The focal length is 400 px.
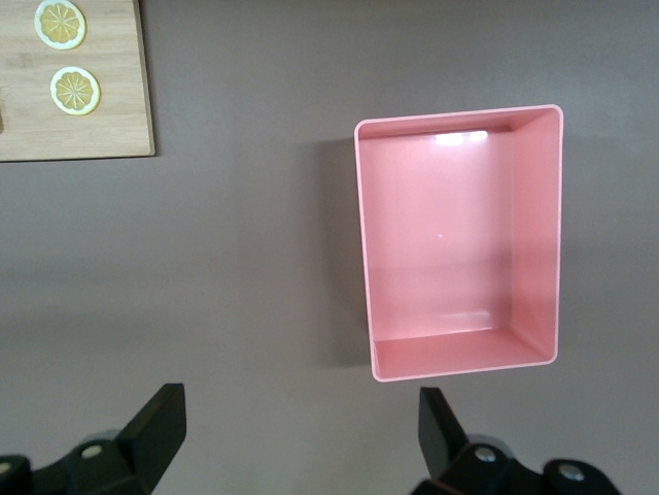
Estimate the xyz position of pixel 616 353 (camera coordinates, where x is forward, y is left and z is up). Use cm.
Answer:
(62.1, -44.7, -16.4)

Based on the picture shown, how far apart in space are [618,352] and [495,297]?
0.225 metres

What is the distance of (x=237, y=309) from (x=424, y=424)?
47.4 cm

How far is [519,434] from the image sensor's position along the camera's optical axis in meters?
0.641

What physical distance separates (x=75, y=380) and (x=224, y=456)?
0.836 ft

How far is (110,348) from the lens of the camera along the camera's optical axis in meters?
0.586

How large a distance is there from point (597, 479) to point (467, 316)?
526 mm

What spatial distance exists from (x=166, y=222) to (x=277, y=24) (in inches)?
11.94

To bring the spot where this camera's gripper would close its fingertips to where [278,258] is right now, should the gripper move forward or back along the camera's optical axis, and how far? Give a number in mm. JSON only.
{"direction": "forward", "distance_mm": 408}

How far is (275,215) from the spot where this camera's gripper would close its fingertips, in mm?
416

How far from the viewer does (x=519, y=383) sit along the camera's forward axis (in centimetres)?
62.4

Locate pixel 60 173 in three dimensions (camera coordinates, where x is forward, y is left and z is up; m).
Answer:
(0.536, 0.369, 0.102)

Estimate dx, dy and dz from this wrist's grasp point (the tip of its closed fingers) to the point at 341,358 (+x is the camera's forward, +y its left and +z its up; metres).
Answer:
(0.440, -0.025, -0.106)

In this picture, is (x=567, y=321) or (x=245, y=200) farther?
(x=567, y=321)

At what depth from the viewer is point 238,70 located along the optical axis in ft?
1.713

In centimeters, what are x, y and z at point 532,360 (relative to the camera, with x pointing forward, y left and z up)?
(51.4, -26.0, -14.4)

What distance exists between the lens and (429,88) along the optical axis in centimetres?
53.6

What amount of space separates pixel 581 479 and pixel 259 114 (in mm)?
523

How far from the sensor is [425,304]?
59.2cm

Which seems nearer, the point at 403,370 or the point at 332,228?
the point at 403,370

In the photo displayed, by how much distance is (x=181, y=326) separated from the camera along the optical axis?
1.916 feet

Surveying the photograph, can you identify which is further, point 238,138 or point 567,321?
point 567,321

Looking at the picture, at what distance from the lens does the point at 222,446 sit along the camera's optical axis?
624mm

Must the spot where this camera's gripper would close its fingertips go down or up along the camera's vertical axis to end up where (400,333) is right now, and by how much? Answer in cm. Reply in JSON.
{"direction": "down", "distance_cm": 6.7}

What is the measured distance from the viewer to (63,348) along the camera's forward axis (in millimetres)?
582

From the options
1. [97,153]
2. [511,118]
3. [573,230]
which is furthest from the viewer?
[573,230]

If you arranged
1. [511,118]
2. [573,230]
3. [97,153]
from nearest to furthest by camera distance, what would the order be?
[511,118], [97,153], [573,230]
